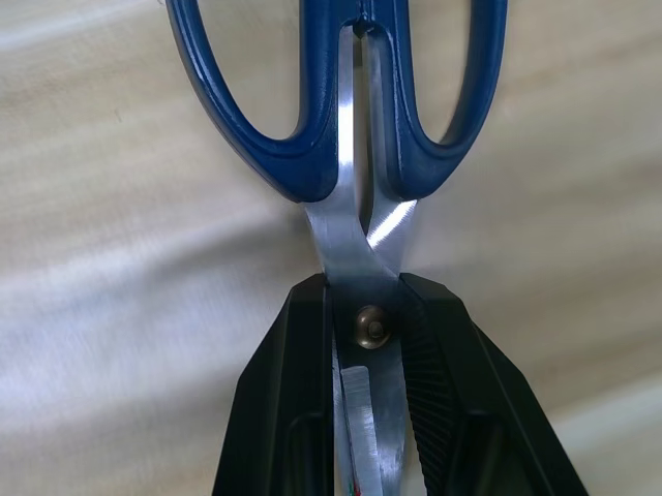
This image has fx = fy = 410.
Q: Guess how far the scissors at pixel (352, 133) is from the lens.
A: 9.3 centimetres.
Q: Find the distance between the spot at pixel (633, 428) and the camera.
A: 11.3 centimetres.
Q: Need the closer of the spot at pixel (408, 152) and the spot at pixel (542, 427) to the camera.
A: The spot at pixel (542, 427).
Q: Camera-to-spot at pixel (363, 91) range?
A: 9.6 centimetres.
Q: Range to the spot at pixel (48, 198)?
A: 10.1 centimetres.
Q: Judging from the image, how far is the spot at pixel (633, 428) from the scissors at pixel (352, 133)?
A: 11.2 centimetres.
